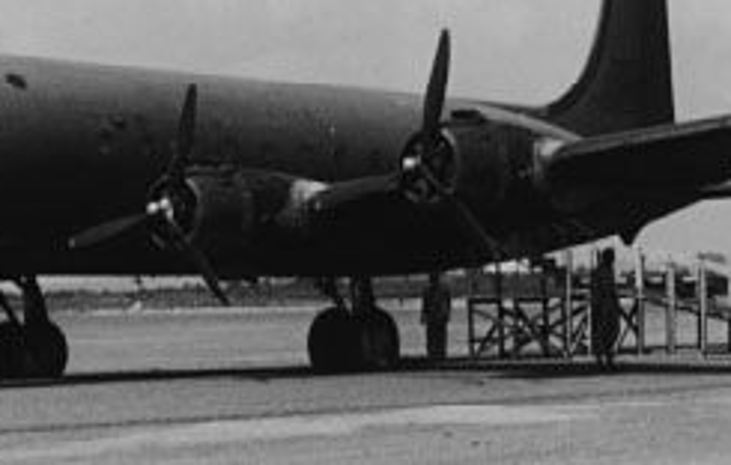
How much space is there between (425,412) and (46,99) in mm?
7746

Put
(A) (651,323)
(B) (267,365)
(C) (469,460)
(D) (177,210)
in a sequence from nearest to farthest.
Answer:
1. (C) (469,460)
2. (D) (177,210)
3. (B) (267,365)
4. (A) (651,323)

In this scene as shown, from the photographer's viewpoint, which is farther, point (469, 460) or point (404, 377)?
point (404, 377)

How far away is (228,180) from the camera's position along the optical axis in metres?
23.8

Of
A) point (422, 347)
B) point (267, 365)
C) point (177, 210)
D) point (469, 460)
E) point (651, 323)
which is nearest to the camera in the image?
point (469, 460)

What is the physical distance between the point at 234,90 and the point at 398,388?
5843 mm

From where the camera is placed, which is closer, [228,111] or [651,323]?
[228,111]

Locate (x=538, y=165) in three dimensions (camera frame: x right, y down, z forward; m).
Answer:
(2.24, -0.87, 24.02)

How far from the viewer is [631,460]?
1314cm

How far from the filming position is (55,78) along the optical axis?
23.7 meters

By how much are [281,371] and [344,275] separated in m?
1.89

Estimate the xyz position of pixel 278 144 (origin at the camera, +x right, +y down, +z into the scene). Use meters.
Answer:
(-1.21, -1.23, 25.88)

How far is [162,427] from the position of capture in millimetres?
16263

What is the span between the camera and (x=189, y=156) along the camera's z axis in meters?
24.2

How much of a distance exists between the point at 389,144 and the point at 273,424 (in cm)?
1190

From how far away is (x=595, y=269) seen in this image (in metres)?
29.1

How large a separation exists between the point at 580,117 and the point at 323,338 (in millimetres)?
6572

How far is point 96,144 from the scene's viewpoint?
2361 centimetres

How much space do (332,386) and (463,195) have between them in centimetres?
291

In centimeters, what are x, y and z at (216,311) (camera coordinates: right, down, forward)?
(-614, 326, 7649)

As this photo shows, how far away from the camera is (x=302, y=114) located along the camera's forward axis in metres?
26.6

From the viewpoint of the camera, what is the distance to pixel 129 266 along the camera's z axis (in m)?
24.6

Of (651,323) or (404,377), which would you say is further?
(651,323)
